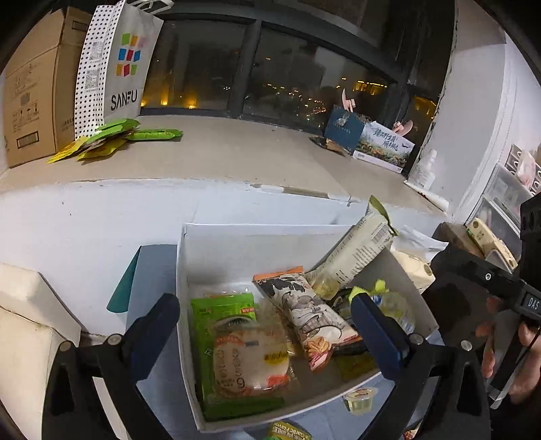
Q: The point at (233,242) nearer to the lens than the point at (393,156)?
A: Yep.
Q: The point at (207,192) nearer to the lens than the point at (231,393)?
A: Nope.
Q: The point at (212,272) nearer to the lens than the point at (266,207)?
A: Yep.
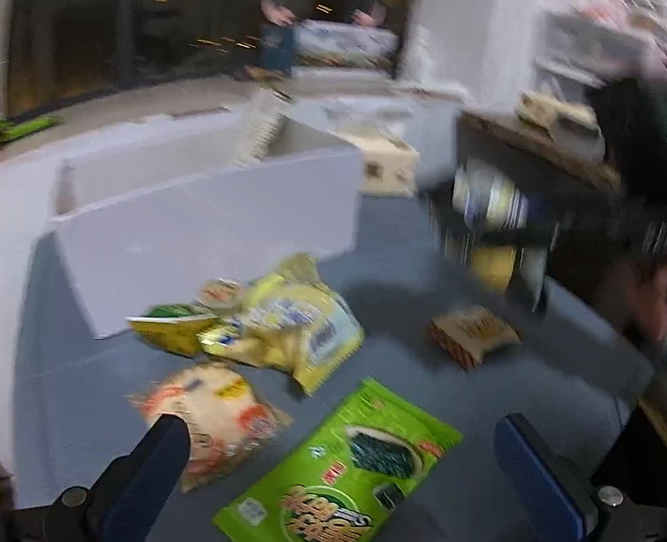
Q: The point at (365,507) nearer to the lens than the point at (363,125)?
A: Yep.
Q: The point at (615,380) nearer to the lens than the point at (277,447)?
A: Nope.
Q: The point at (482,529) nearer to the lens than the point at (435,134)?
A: Yep.
